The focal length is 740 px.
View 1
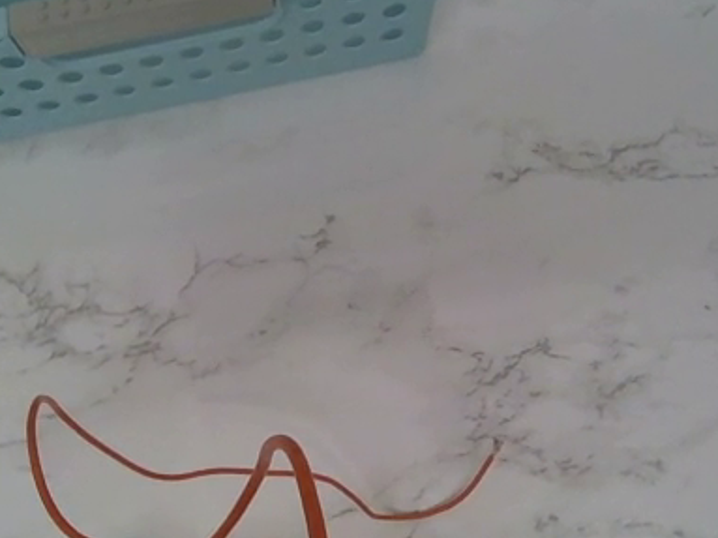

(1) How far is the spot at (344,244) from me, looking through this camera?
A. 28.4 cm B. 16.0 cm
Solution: A. 28.4 cm
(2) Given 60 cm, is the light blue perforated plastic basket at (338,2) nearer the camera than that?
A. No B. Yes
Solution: B. Yes
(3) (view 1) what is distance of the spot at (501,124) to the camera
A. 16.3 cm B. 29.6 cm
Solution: B. 29.6 cm
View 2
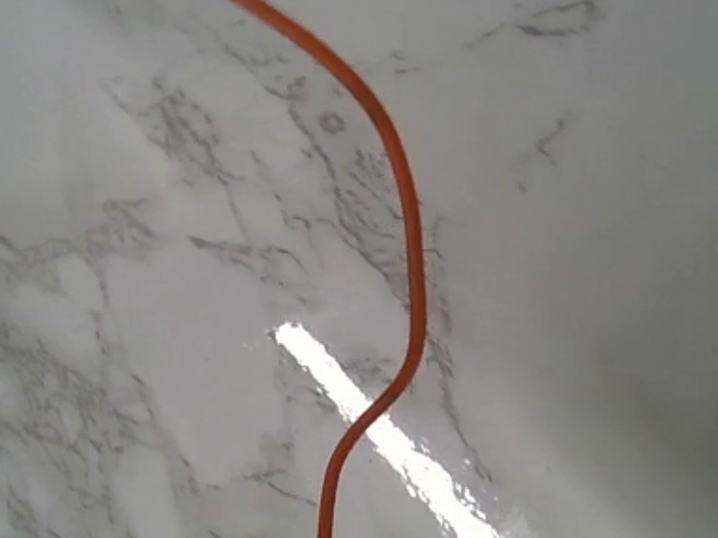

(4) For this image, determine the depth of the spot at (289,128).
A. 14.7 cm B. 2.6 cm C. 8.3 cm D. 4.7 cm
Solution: A. 14.7 cm
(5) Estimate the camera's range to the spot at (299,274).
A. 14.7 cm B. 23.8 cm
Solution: A. 14.7 cm
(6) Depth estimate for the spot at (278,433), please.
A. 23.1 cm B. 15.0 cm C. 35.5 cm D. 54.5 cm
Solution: B. 15.0 cm
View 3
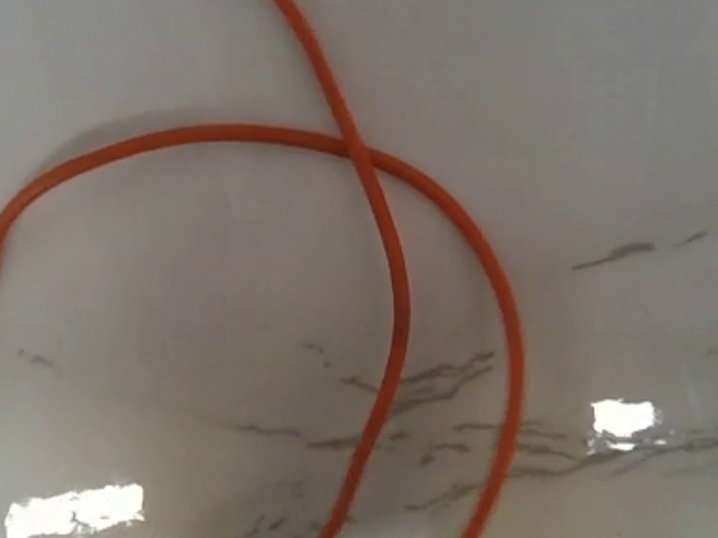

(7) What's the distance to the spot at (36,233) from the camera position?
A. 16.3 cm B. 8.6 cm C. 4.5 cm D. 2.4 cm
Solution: B. 8.6 cm
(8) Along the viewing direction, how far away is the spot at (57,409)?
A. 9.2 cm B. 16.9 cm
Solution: A. 9.2 cm
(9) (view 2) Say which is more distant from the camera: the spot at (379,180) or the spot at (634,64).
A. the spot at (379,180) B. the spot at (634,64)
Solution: A. the spot at (379,180)
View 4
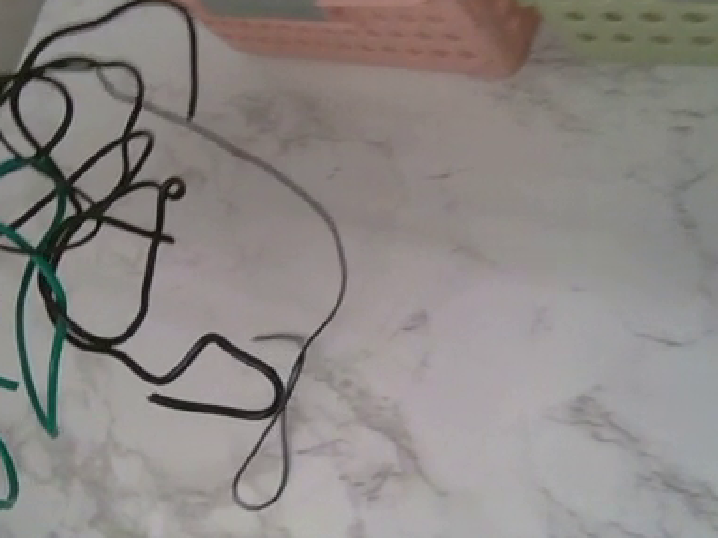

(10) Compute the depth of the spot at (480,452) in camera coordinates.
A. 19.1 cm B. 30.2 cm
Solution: B. 30.2 cm
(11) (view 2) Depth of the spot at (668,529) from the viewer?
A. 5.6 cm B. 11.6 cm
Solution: B. 11.6 cm
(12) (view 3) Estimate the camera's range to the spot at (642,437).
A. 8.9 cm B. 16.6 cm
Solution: A. 8.9 cm
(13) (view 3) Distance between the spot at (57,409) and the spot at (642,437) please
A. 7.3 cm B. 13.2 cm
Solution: A. 7.3 cm
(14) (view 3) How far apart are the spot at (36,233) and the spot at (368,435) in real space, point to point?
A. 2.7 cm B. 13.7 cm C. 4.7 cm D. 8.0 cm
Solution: C. 4.7 cm
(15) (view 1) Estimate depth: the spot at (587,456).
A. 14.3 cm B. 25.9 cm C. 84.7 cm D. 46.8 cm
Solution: B. 25.9 cm
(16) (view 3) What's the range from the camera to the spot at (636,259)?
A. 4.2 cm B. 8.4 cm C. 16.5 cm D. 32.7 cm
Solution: B. 8.4 cm
